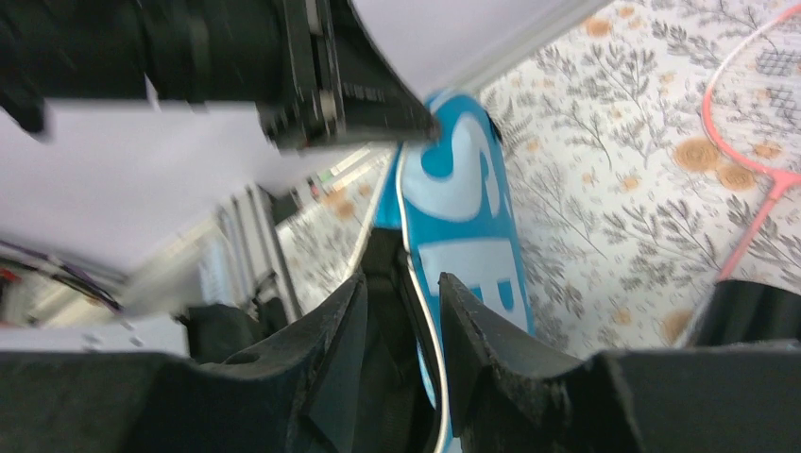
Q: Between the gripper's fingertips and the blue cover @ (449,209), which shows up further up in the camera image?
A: The blue cover @ (449,209).
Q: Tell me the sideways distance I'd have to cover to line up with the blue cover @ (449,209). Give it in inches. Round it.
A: Right 1in.
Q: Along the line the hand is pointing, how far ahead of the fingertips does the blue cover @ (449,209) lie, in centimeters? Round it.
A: 9cm.
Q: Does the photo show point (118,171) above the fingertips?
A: Yes.
